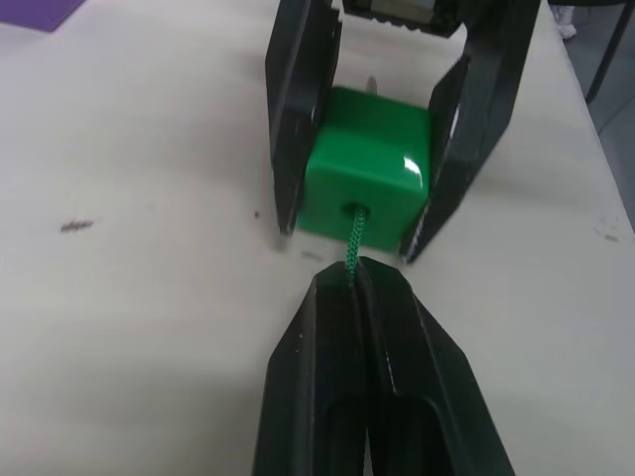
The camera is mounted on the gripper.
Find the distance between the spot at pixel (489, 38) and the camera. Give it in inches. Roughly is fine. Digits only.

4

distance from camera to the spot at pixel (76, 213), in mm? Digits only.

110

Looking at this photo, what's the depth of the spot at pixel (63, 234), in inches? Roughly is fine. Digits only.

4

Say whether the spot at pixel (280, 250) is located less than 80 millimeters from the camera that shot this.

No.

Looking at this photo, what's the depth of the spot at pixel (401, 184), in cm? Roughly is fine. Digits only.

9

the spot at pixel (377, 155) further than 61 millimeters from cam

Yes.

